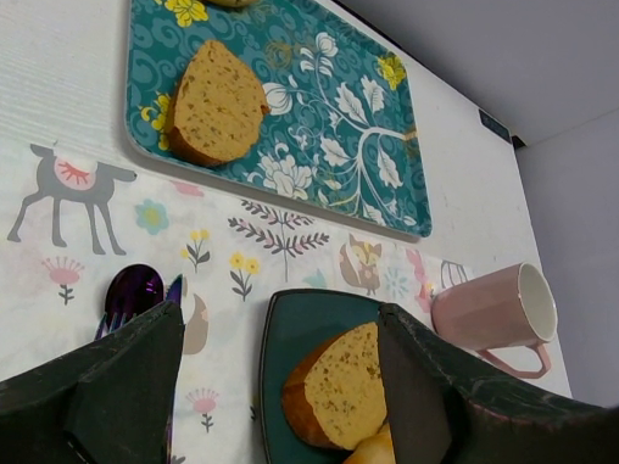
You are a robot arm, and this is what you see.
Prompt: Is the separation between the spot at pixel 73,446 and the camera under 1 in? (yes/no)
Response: no

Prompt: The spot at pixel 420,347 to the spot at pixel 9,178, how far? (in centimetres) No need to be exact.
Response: approximately 29 cm

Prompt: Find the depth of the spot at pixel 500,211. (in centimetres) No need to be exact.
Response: approximately 77 cm

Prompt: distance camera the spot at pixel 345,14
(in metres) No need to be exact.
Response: approximately 0.64 m

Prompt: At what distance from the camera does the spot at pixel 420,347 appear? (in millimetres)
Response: approximately 103 mm

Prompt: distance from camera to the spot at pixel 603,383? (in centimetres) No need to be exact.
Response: approximately 76 cm

